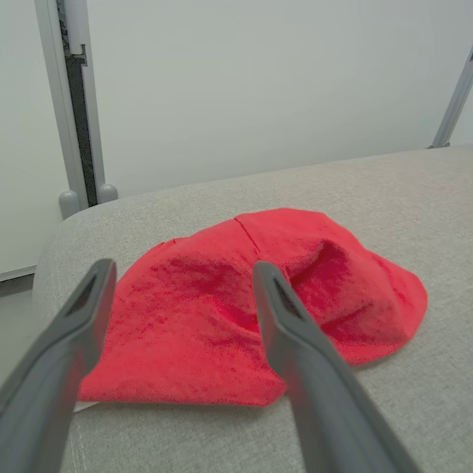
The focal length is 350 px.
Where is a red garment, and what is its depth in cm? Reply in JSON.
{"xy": [232, 314], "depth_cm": 20.6}
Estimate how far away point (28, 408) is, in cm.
6.4
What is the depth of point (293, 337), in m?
0.075
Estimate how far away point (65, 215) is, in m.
0.724
